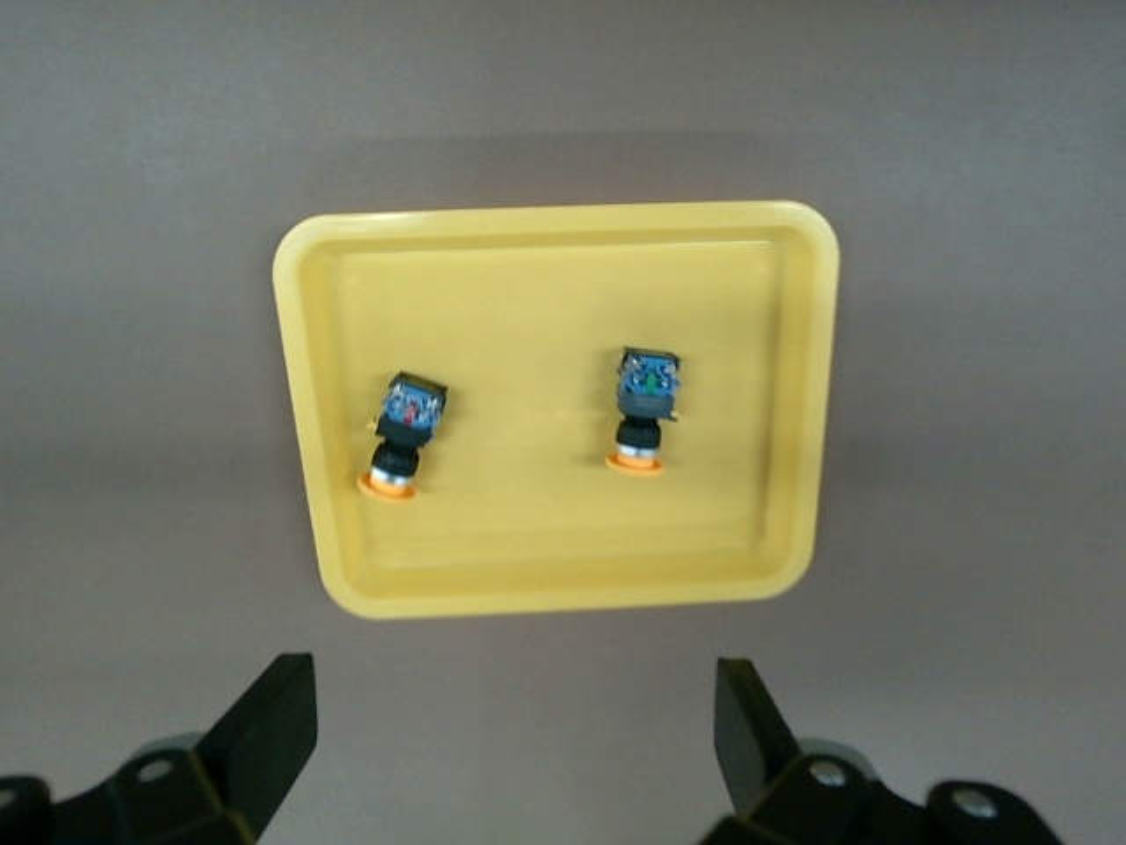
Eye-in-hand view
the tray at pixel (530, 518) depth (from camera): 47.9 cm
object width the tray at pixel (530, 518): 33.5 cm
